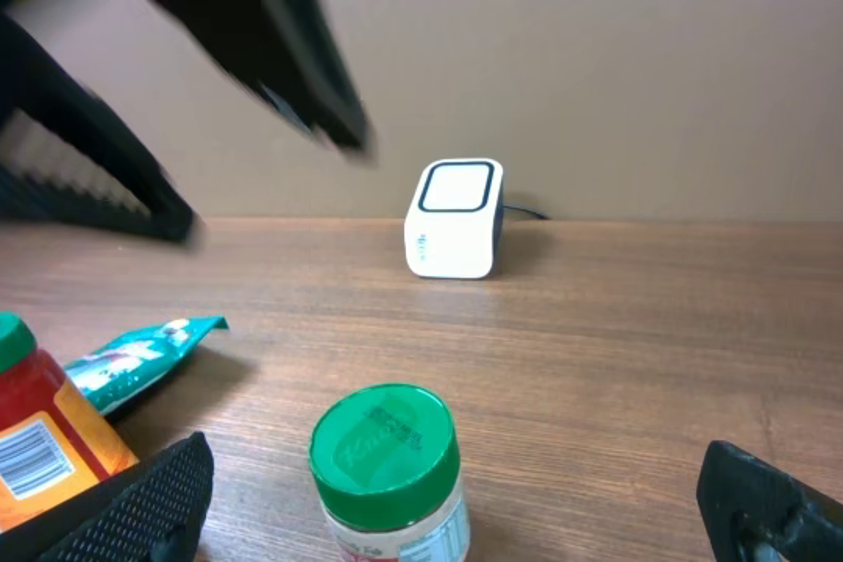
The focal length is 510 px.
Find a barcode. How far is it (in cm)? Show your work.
Location: (28, 459)
Endpoints: (11, 435), (44, 488)
Span in pixels = √((44 − 11)² + (488 − 435)²) = 62 px
Real span ≈ 3.0 cm
Depth = focal length × real span ÷ span in pixels = 510 × 3.0 ÷ 62 = 24.7 cm
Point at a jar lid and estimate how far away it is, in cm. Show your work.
Location: (383, 451)
Endpoints: (313, 472), (455, 443)
Span in pixels = √((455 − 313)² + (472 − 443)²) = 145 px
Real span ≈ 6.0 cm
Depth = focal length × real span ÷ span in pixels = 510 × 6.0 ÷ 145 = 21.1 cm
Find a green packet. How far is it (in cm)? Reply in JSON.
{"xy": [111, 373], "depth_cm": 35.6}
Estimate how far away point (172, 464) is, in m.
0.082
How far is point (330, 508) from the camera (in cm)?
21.1
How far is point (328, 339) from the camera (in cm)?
44.9
